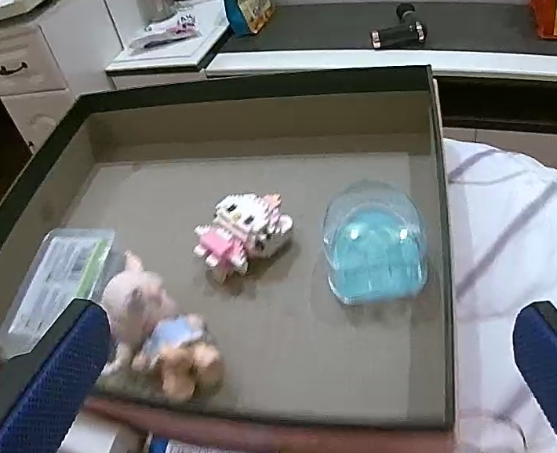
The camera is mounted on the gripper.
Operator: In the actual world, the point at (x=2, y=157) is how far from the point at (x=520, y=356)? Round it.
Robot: 85 in.
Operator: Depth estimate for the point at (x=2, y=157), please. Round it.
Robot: 73 in.
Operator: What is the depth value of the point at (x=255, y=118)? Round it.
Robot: 14 in.
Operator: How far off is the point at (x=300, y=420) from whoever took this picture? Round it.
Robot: 6 in.
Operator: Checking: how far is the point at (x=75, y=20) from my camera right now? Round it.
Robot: 42 in.
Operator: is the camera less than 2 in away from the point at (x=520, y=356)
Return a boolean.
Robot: False
